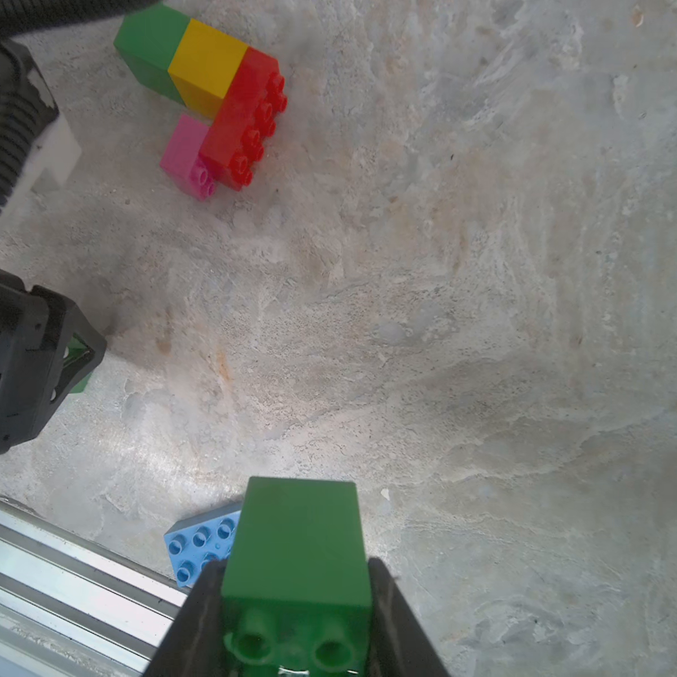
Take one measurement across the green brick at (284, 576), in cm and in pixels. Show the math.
Actual size: about 3.0 cm
Endpoints: (224, 576), (368, 576)
Size in the image = 368 - 224 = 144 px
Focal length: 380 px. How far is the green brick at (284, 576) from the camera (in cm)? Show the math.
Distance from the camera = focal length * actual size / size in the image = 380 * 3.0 / 144 = 7.9 cm
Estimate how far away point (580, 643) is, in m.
0.227
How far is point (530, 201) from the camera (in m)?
0.234
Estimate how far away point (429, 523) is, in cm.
23.7
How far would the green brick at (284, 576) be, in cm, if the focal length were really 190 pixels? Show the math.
Distance from the camera = focal length * actual size / size in the image = 190 * 3.0 / 144 = 4.0 cm
